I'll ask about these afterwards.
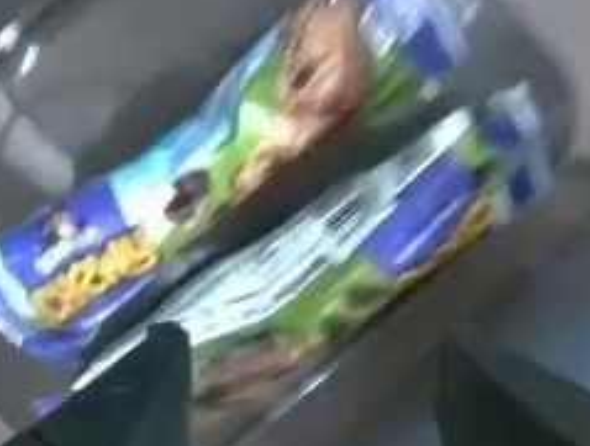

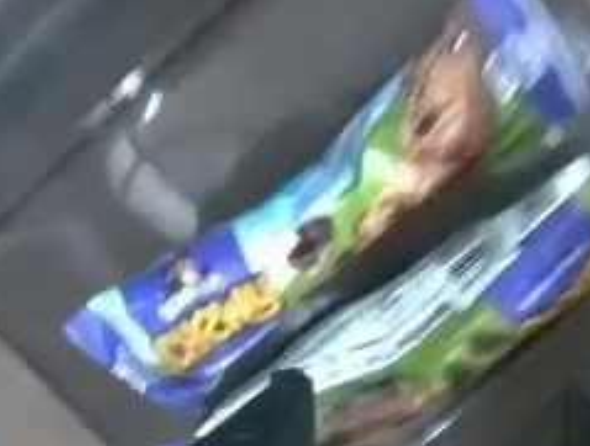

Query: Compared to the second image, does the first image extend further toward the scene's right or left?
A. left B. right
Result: B.
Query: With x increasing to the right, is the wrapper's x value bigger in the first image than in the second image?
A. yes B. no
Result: B.
